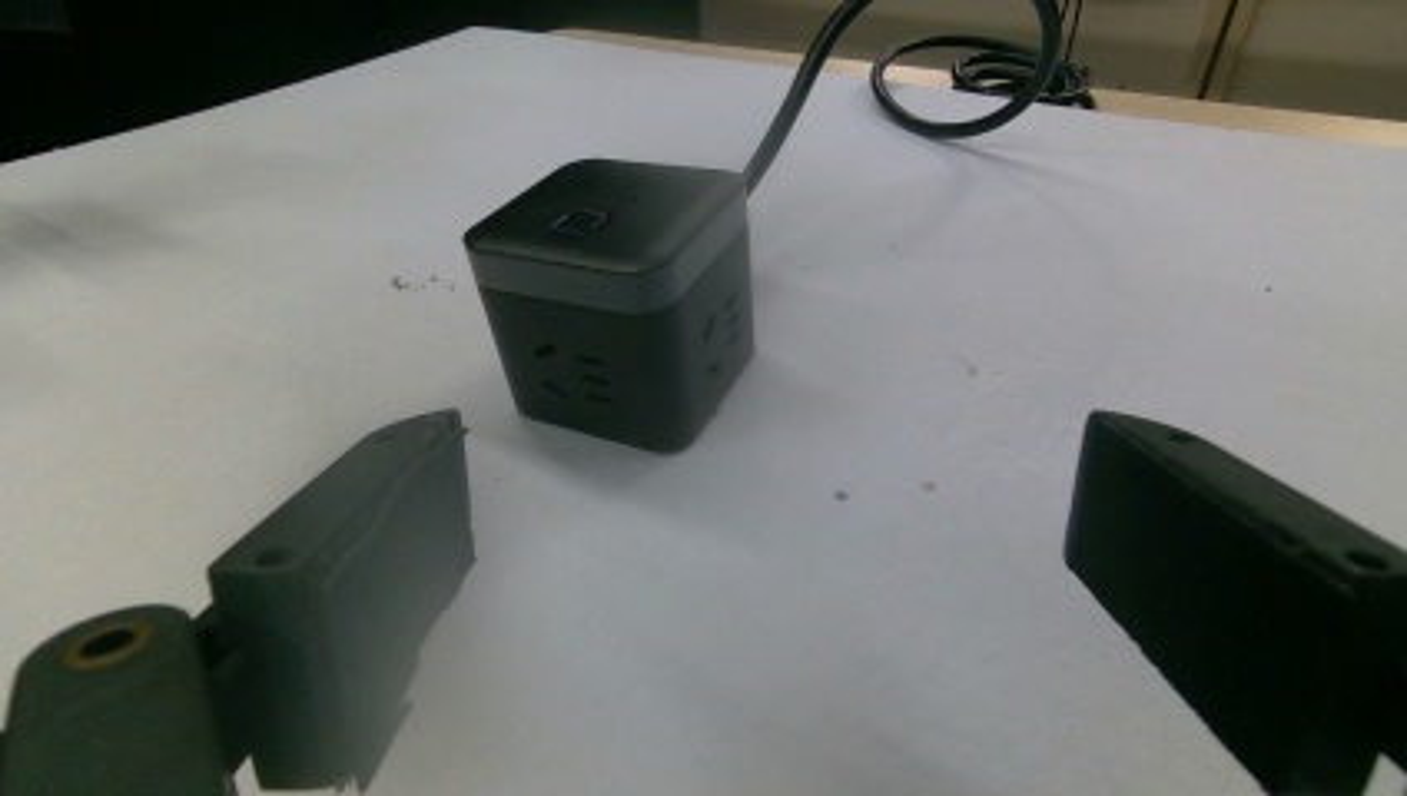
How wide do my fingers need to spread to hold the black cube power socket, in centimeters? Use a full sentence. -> The black cube power socket measures 7.4 centimetres across.
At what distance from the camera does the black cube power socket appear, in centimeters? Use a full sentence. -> In camera coordinates, the black cube power socket has a depth of 16.6 centimetres.
